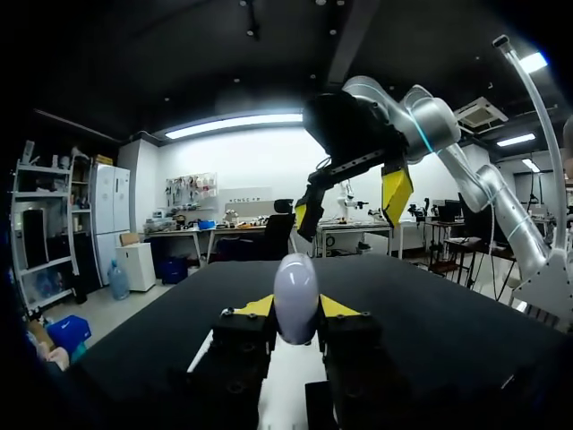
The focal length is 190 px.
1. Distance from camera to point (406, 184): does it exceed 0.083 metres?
yes
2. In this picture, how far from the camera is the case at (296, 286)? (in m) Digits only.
0.08
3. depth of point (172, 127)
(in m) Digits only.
2.60
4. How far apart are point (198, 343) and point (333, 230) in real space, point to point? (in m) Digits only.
2.15
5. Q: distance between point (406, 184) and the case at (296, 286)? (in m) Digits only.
0.11
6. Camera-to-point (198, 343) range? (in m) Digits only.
0.20
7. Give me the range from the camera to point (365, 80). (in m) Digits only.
0.28
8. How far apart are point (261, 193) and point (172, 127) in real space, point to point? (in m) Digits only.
2.25
